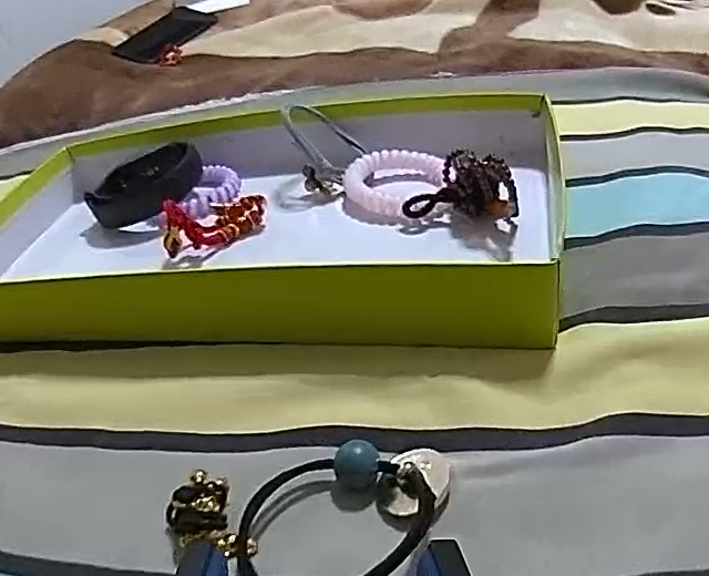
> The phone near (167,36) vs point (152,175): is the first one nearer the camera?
No
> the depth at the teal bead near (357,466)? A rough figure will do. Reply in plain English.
Maybe 18 cm.
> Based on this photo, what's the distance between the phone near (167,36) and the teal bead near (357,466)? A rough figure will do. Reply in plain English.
Close to 90 cm.
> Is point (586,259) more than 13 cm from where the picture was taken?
Yes
